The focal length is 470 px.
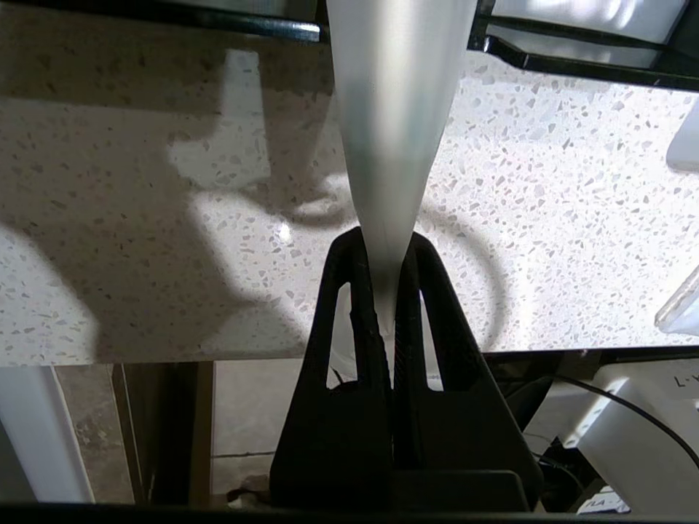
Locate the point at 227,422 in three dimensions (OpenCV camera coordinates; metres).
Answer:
(-0.423, 0.558, 1.629)

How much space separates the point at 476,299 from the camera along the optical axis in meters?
0.259

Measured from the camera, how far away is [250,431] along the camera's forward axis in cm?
168.8

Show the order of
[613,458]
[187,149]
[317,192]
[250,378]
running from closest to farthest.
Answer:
[187,149], [317,192], [613,458], [250,378]

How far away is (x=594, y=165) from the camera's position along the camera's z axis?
0.219 metres

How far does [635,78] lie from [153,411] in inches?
42.57

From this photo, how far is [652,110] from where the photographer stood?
0.681 feet

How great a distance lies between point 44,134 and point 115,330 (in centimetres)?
9.8

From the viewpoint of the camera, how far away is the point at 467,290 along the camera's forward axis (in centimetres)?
25.4

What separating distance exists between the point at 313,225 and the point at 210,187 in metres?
0.047

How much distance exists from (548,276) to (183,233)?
0.190m

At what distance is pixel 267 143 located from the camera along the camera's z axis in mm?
182

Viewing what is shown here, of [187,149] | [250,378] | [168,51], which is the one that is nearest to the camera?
[168,51]

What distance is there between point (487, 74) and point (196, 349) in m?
0.186

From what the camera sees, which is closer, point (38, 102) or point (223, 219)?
point (38, 102)

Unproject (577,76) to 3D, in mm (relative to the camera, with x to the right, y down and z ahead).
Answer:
(61, -49, 126)

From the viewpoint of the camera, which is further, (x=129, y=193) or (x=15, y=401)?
(x=15, y=401)

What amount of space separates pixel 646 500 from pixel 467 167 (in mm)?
457

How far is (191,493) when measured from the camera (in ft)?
3.240

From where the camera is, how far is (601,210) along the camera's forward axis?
0.237m

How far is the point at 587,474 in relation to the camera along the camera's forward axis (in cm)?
56.4

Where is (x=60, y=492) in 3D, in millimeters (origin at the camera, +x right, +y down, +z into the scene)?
(-422, 336, 675)

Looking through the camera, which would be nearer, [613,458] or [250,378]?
[613,458]
